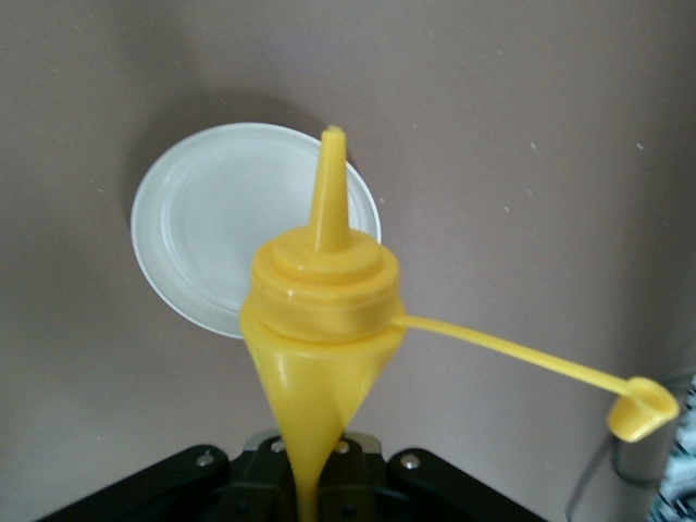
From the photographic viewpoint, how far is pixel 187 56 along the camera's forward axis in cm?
29.6

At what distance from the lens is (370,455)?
0.12 m

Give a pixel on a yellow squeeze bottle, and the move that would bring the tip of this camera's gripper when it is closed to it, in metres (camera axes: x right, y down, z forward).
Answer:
(321, 315), offset (0.004, -0.047, -0.064)

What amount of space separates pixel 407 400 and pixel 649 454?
0.33 meters

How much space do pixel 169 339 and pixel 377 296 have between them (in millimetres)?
370

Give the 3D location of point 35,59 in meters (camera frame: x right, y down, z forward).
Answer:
(-0.219, -0.141, 0.290)

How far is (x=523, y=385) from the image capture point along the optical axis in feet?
1.61

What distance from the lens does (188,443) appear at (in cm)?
48.9

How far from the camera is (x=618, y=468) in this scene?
0.55m

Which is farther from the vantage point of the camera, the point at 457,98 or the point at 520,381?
the point at 520,381

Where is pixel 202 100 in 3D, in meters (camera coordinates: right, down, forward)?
(-0.110, -0.121, 0.311)

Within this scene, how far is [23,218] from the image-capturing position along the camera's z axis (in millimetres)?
344

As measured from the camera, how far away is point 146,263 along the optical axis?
349 millimetres

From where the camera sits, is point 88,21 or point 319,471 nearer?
point 319,471

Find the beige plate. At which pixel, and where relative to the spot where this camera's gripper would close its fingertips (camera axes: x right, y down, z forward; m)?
(207, 238), offset (-0.112, -0.080, 0.195)

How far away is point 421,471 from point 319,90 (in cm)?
28.1

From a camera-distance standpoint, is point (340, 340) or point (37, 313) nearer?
point (340, 340)

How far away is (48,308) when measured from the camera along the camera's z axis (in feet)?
1.27

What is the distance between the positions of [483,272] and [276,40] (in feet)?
0.89
